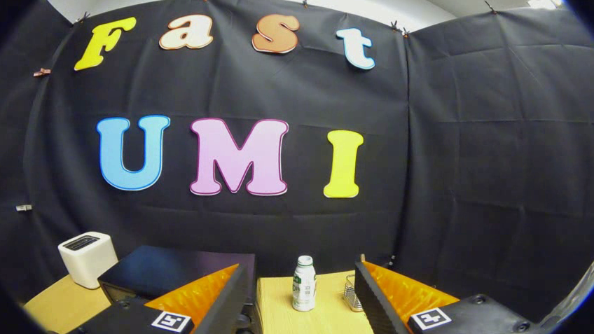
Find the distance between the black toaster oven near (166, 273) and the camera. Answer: 38.1 cm
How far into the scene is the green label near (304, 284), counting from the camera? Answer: 50.3 cm
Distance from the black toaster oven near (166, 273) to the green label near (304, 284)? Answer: 33.1 cm
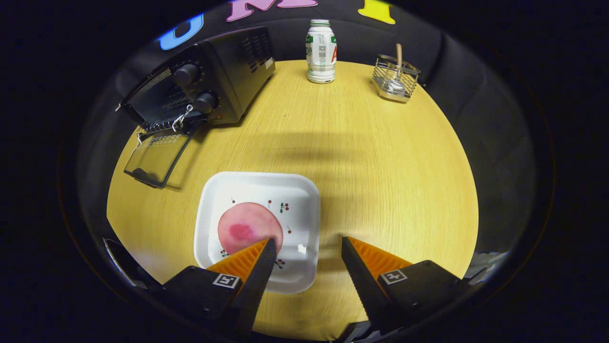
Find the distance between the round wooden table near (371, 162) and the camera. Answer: 19.7 cm
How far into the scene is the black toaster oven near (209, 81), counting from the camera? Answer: 13.3 cm
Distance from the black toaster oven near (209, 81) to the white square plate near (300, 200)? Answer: 21.7 cm
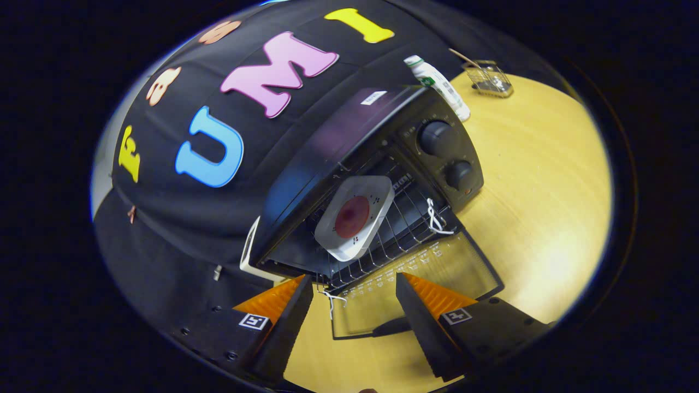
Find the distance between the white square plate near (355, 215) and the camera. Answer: 28.1 cm
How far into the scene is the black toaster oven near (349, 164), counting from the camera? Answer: 14.2 cm
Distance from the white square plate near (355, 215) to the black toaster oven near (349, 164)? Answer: 15.1 cm
